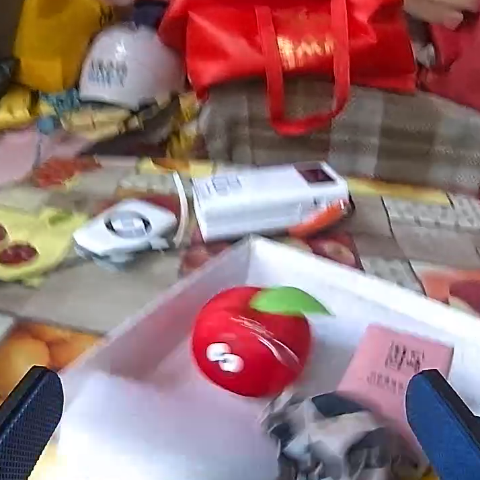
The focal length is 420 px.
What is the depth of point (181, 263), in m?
0.346
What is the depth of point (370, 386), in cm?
17.1
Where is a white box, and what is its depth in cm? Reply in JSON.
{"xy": [267, 201], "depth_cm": 38.1}
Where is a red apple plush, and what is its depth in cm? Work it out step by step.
Location: (250, 342)
Opposite edges: (199, 313), (307, 358)
Span in the image = √((307 − 199)² + (358 − 313)²) = 117 px
Actual span ≈ 6.2 cm
Distance = focal length × actual span / span in the image = 420 × 6.2 / 117 = 22.3 cm
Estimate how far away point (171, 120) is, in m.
0.702
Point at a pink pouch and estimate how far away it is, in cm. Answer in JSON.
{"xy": [394, 366], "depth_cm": 18.0}
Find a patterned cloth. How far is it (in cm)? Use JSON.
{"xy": [334, 453], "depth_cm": 12.3}
